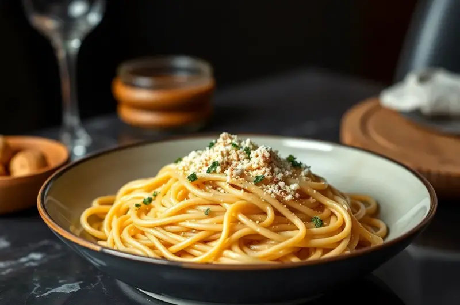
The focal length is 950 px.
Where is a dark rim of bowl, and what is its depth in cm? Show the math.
Location: (224, 265)
Opposite edges: (40, 210), (431, 216)
Size in pixels = sqrt((431 - 40)**2 + (216 - 210)**2) = 391 px
Physical size ~ 21.4 cm
Distance = focal length * physical size / size in pixels = 950 * 21.4 / 391 = 52.0 cm
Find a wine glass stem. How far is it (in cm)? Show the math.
Location: (70, 95)
Opposite edges: (64, 41), (75, 145)
Size in pixels = sqrt((75 - 64)**2 + (145 - 41)**2) = 105 px
Physical size ~ 9.5 cm
Distance = focal length * physical size / size in pixels = 950 * 9.5 / 105 = 86.0 cm
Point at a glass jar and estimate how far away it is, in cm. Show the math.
Location: (165, 92)
Opposite edges: (112, 91), (212, 92)
Size in pixels = sqrt((212 - 112)**2 + (92 - 91)**2) = 100 px
Physical size ~ 9.3 cm
Distance = focal length * physical size / size in pixels = 950 * 9.3 / 100 = 88.3 cm
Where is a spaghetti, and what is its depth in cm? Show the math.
Location: (234, 211)
Opposite edges: (85, 211), (377, 211)
Size in pixels = 377 - 85 = 292 px
Physical size ~ 17.6 cm
Distance = focal length * physical size / size in pixels = 950 * 17.6 / 292 = 57.3 cm
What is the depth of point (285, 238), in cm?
54.9
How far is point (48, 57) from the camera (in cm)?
104.2
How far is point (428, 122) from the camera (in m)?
0.786
